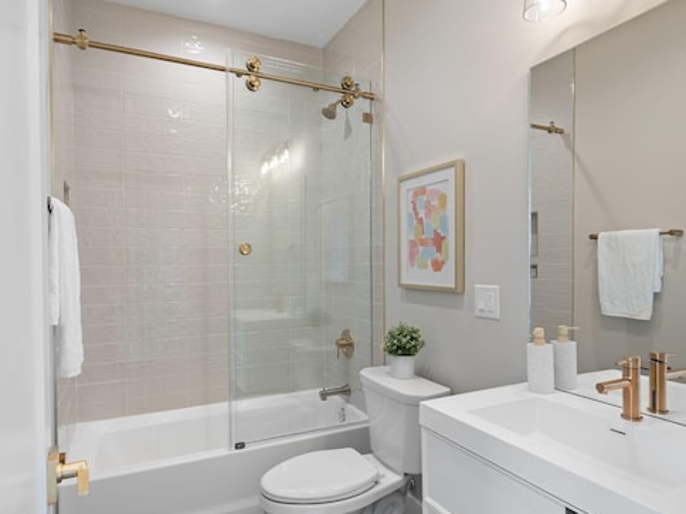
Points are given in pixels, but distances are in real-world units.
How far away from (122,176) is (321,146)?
117 cm

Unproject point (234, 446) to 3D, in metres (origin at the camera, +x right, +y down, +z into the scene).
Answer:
(-0.53, 0.92, 2.10)

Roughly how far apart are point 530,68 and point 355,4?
1.46 meters

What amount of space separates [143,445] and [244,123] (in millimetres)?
1865

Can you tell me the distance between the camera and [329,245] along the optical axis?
8.06 ft

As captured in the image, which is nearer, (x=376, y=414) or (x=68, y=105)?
(x=376, y=414)

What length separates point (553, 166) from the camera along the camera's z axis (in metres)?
1.47

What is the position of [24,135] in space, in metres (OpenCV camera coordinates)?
(-0.36, -0.14, 0.49)

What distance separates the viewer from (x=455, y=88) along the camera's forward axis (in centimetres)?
187

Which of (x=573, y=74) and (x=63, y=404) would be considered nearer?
(x=573, y=74)

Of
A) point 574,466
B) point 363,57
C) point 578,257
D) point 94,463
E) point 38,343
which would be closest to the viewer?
point 38,343

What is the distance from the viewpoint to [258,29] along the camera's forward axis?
284 cm

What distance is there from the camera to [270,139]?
229 cm

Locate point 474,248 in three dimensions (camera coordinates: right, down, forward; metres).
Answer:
(0.53, -0.03, 1.77)

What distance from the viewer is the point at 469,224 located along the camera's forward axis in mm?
1797

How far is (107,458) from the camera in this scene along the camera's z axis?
229 centimetres

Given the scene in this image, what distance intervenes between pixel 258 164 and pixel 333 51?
119 centimetres

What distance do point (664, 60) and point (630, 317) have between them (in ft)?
2.29

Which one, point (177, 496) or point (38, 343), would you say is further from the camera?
point (177, 496)

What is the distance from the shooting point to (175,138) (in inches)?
106

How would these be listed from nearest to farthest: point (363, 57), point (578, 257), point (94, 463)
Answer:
point (578, 257), point (94, 463), point (363, 57)

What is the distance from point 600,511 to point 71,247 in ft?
5.47

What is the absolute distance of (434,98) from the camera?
2.00 metres
